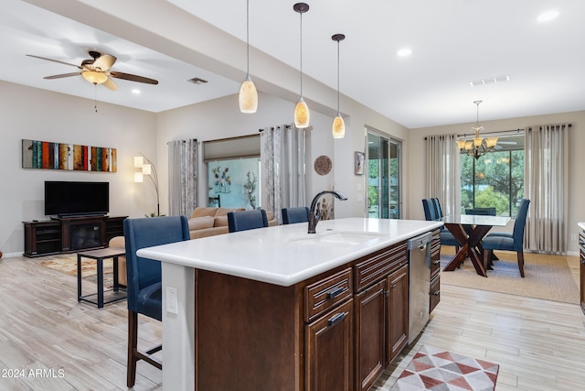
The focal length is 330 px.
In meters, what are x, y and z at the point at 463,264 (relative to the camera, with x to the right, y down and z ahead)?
(2.77, 1.11, 5.38)

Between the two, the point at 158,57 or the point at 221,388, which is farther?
the point at 158,57

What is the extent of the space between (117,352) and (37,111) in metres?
5.96

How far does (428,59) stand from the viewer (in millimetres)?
3775

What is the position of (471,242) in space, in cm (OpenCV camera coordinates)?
(254, 66, 473)

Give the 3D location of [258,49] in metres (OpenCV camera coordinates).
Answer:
(-0.36, -1.54, 3.53)

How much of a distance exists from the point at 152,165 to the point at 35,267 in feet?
11.8

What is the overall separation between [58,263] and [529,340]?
256 inches

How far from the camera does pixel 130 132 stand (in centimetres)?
779

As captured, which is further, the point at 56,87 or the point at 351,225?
the point at 56,87

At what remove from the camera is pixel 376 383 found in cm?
209

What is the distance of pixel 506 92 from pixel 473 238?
88.6 inches

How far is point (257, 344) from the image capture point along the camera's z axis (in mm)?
1365

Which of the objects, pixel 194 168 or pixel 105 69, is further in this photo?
pixel 194 168

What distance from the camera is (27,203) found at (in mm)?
6289

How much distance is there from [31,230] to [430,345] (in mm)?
6744

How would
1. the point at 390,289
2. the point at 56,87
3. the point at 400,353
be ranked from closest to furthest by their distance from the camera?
the point at 390,289 → the point at 400,353 → the point at 56,87

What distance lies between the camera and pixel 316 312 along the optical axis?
4.52ft

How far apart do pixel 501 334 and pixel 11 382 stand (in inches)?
142

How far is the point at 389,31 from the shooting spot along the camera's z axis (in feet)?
10.3

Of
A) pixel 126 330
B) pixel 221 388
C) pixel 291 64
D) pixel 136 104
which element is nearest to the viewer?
pixel 221 388

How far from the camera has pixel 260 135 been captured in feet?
21.2

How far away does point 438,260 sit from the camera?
309 cm
